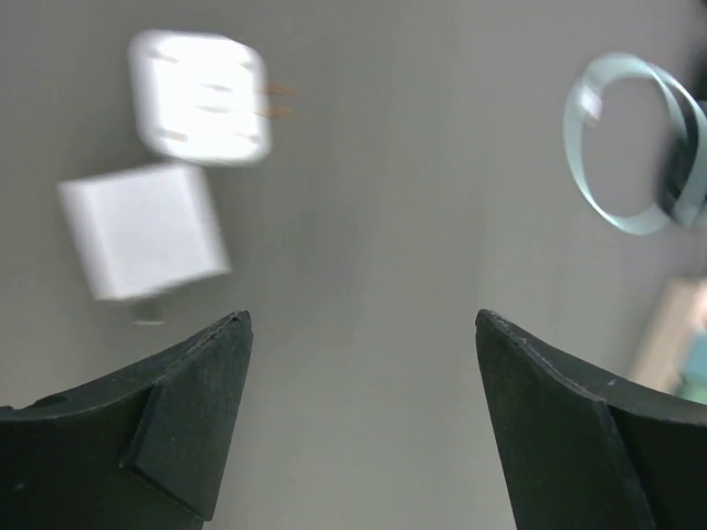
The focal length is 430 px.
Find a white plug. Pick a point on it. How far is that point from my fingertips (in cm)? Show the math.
Where the fingertips would meet: at (361, 321), depth ≈ 14.9 cm
White plug: at (197, 82), depth ≈ 22.1 cm
Forward = object depth - fingertip depth = 22.1 - 14.9 = 7.2 cm
Right of the fingertips ≈ -8.5 cm
Down from the fingertips ≈ -11.4 cm
Straight-line distance = √(forward² + right² + down²) = √(7.2² + (-8.5)² + (-11.4)²) = 15.9 cm
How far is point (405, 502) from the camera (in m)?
0.282
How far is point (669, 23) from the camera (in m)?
0.383
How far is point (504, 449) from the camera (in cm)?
12.0
